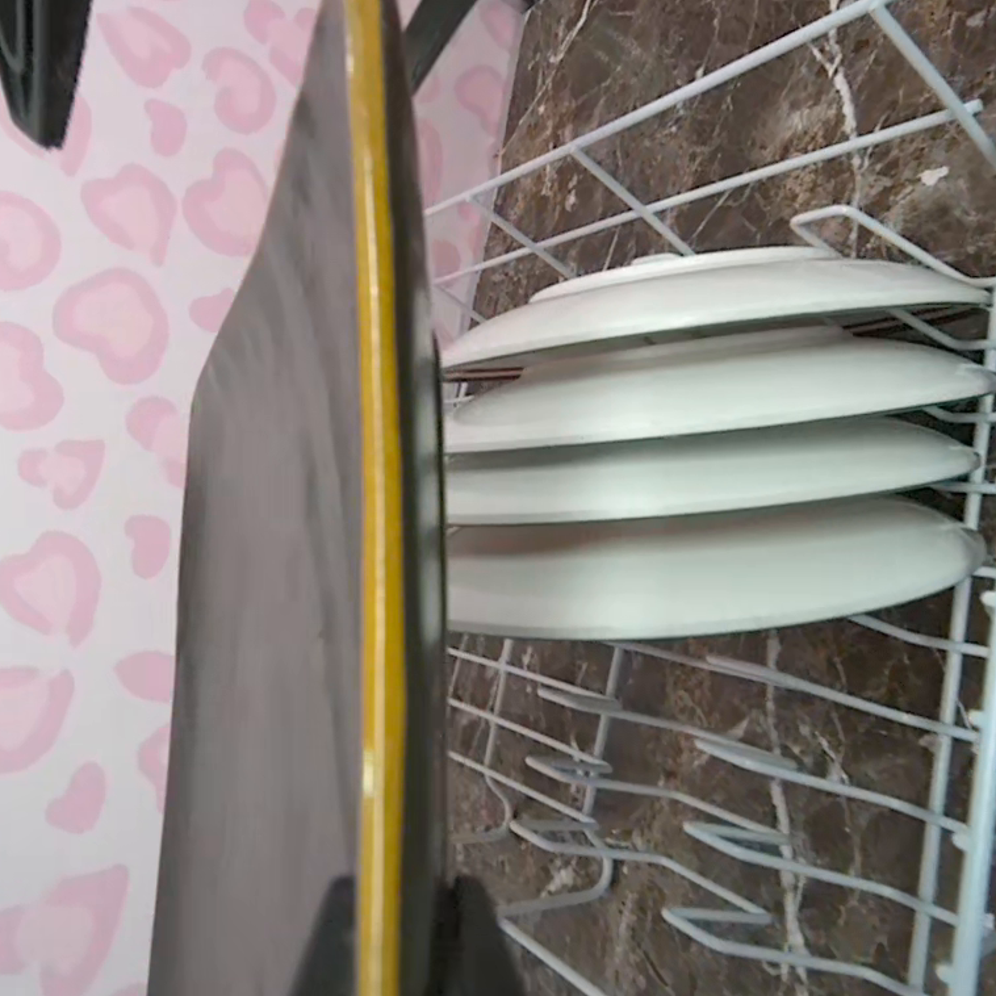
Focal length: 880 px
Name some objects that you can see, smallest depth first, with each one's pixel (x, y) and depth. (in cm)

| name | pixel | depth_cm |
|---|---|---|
| white plate | [748, 570] | 22.4 |
| white plate | [838, 459] | 23.2 |
| white plate | [736, 289] | 25.0 |

